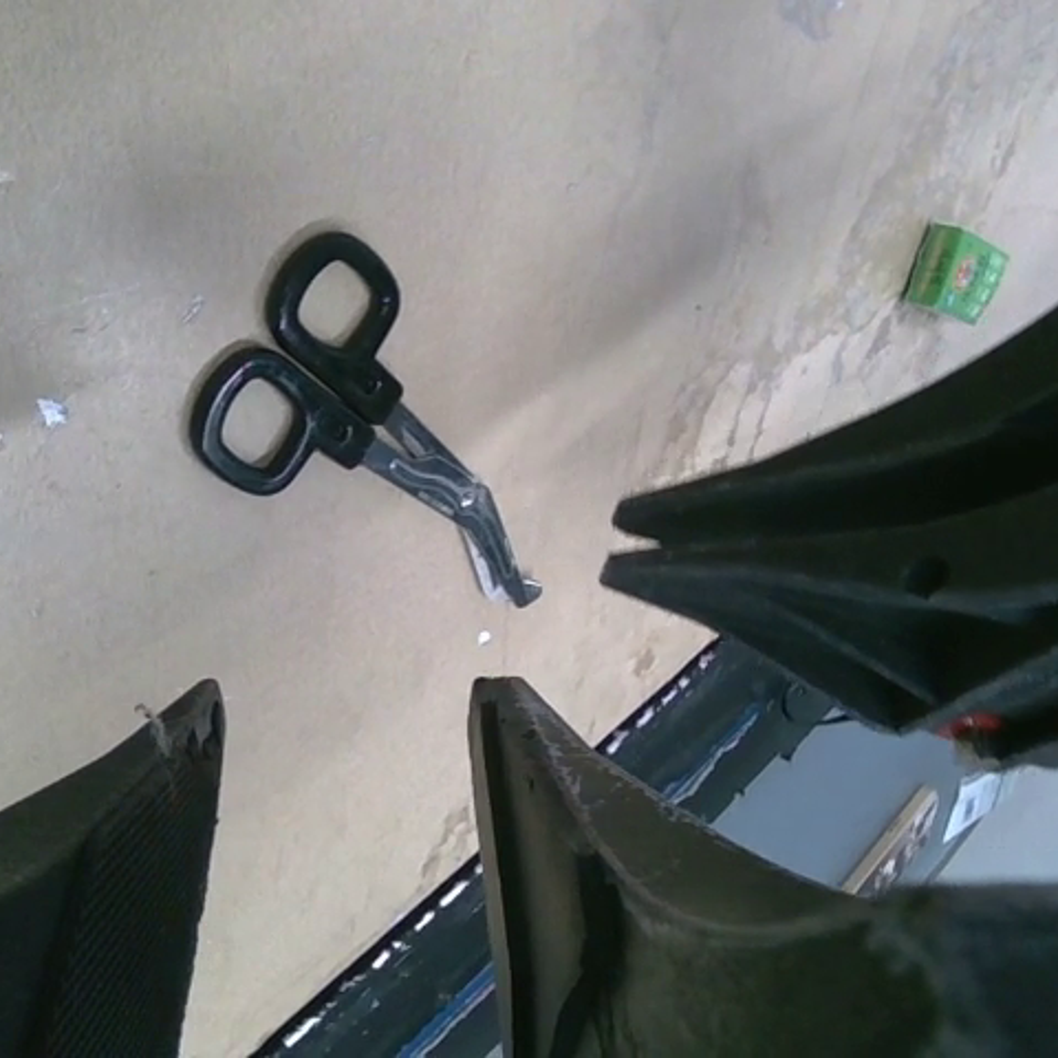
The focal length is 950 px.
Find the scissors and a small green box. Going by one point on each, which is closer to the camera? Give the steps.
Scissors: pixel (333, 380), depth ≈ 22.7 cm
Small green box: pixel (955, 274), depth ≈ 40.9 cm
Depths: 22.7 < 40.9
Answer: scissors
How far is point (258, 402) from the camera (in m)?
0.219
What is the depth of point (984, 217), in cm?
45.0
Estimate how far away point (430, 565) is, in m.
0.279
